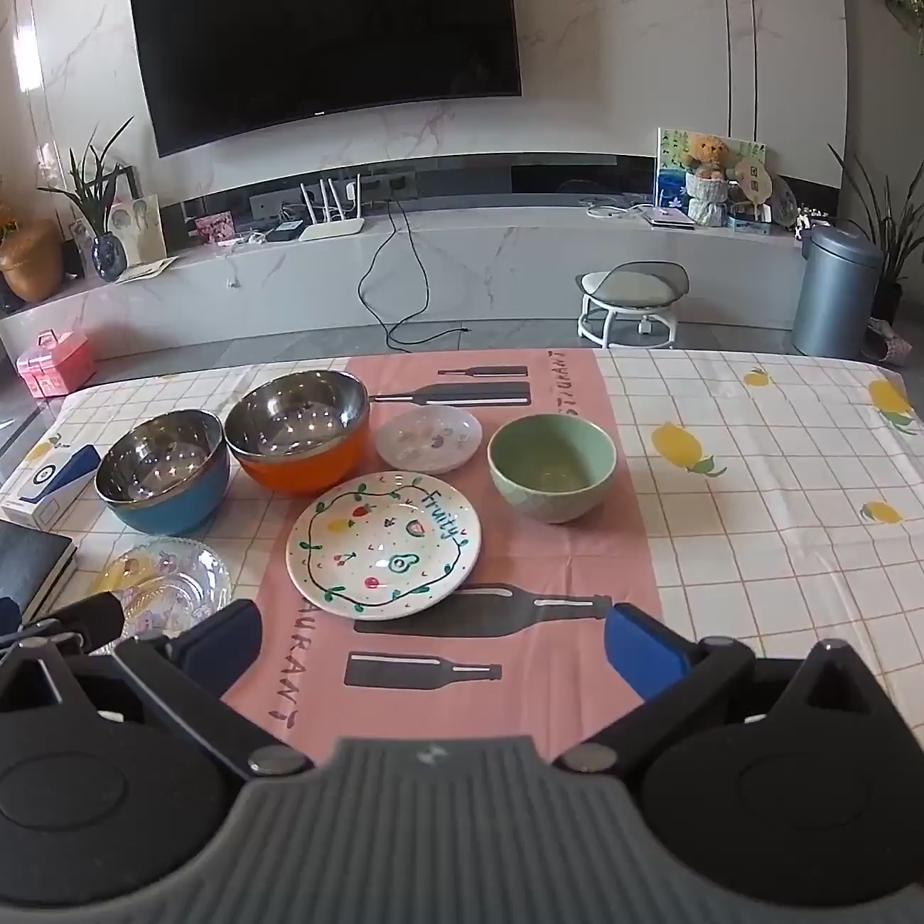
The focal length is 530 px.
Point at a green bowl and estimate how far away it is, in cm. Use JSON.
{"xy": [551, 463], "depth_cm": 42.1}
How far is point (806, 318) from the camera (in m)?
1.245
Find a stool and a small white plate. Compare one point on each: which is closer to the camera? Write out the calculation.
Stool: at (639, 290), depth ≈ 116.0 cm
Small white plate: at (433, 441), depth ≈ 48.1 cm
Compare the depths: 48.1 < 116.0
Closer: small white plate
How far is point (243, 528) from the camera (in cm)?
42.5
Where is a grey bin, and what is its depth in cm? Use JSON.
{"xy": [844, 264], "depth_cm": 102.9}
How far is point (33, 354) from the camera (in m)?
1.505
